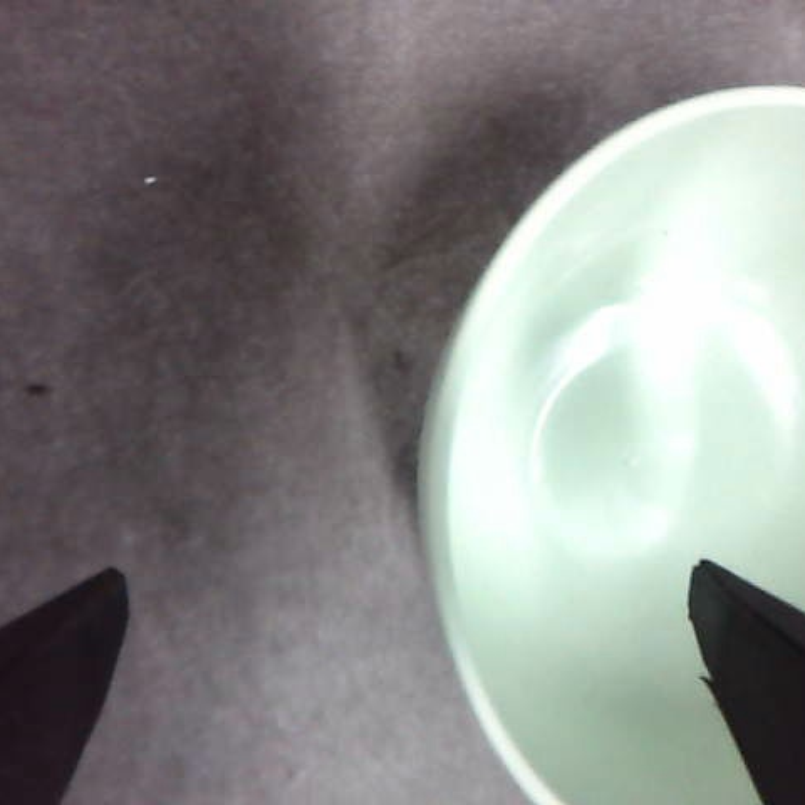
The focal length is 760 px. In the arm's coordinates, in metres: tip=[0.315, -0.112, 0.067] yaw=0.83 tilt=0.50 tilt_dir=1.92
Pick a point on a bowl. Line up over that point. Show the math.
Bowl: pixel (685, 378)
Spot straight below the gripper: (417, 586)
Offset right in the picture ≈ 0.074 m
Offset up in the picture ≈ 0.039 m
Picture right, in the arm's axes = (cos(yaw), sin(yaw)) = (cos(0.83), sin(0.83)) = (0.675, 0.738)
Picture up, in the arm's axes = (-sin(yaw), cos(yaw)) = (-0.738, 0.675)
Move = offset right × picture right + offset up × picture up = 0.074 × (0.675, 0.738) + 0.039 × (-0.738, 0.675) = (0.021, 0.081) m
Target = tip + move = (0.315, -0.112) + (0.021, 0.081) = (0.336, -0.031) m
Distance to move = √(0.021² + 0.081²) = 0.084 m
Already lined up (within 0.02 m)? 0.084 ≥ 0.02, so no
